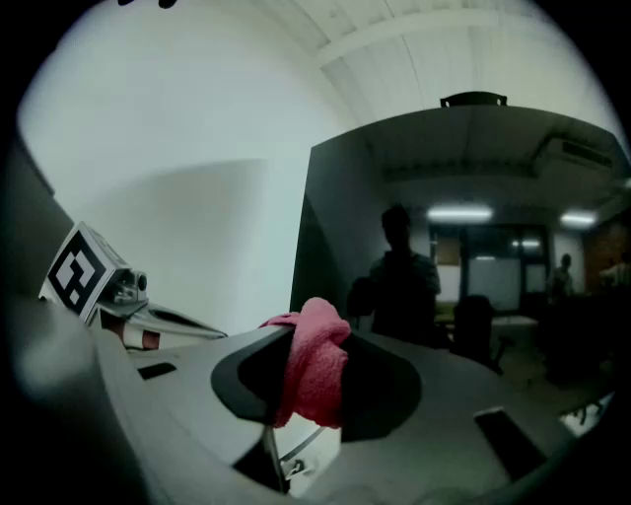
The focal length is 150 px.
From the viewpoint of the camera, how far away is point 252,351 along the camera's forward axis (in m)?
0.075

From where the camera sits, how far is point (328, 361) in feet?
0.260

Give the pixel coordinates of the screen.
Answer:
(462, 228)

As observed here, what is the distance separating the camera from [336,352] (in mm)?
82

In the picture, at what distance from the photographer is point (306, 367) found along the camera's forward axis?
0.262 feet

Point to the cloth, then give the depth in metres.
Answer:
(313, 365), 0.079 metres

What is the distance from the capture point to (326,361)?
79 mm

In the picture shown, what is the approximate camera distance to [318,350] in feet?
0.265

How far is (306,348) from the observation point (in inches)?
3.12

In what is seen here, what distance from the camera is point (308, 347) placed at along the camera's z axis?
3.12 inches
